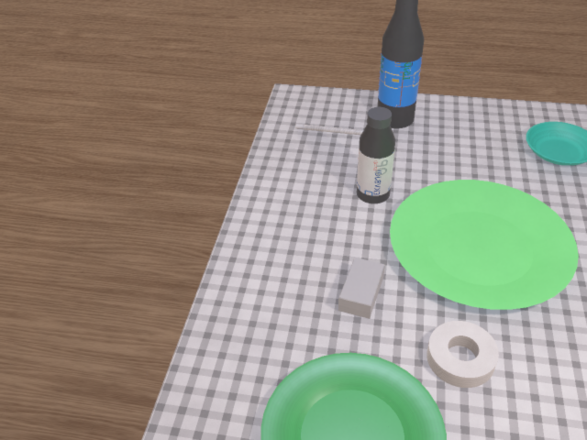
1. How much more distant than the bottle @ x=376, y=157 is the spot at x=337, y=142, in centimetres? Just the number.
16.0
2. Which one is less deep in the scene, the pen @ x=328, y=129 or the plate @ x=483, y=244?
plate
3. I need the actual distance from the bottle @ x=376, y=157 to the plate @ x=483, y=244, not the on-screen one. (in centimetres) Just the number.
17.4
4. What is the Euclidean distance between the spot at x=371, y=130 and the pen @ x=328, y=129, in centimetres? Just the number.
19.5
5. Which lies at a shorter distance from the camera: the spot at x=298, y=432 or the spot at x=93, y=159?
spot at x=298, y=432
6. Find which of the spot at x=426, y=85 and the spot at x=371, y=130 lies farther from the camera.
spot at x=426, y=85
